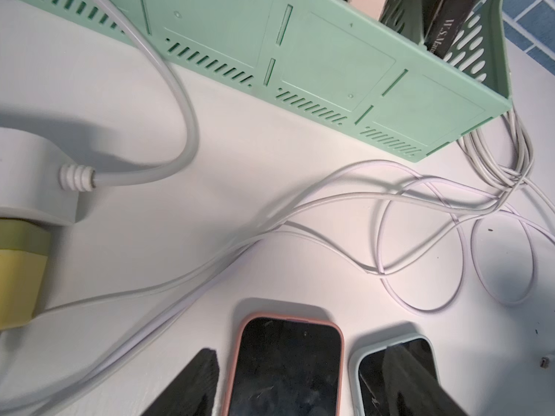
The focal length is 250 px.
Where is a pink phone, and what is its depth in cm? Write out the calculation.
Position in the image: (285, 367)
Edge pixels: (232, 363), (341, 373)
Span in the image = √((341 − 232)² + (373 − 363)²) = 109 px
True span ≈ 7.2 cm
Depth = focal length × true span / span in the image = 250 × 7.2 / 109 = 16.5 cm
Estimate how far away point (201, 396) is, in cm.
7.8
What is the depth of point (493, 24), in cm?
19.8
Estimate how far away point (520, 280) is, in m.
0.27
